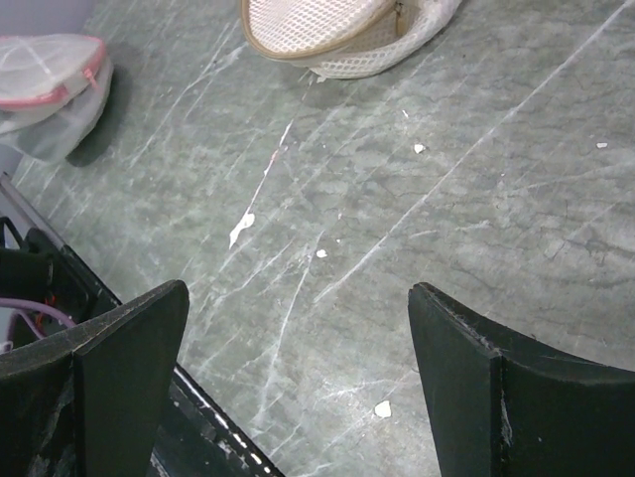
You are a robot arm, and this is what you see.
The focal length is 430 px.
What's the camera's distance to the surface at x=219, y=193 in centimeters? No need to be exact. Reply in plain English.
The surface at x=219, y=193 sits about 37 cm away.
The surface at x=331, y=107 — depth in centimeters? No need to be exact. Reply in plain English.
I'd estimate 32 cm.
Work out how far the surface at x=31, y=28 is from the surface at x=331, y=107. (Unit: centimeters) No need to be exact. Reply in plain English.
approx 56 cm
From where this photo was taken, how far away is the surface at x=119, y=167 in centimeters? No need to be exact. Reply in plain English.
48 cm.
The surface at x=89, y=351: less than 4 cm from camera?
nope
Tell me the distance from the camera to the surface at x=496, y=79. (Unit: centimeters) No need to be exact. Reply in plain English.
The depth is 26 cm.
Can you tell if the surface at x=156, y=355 is more than 20 cm away from the camera?
nope
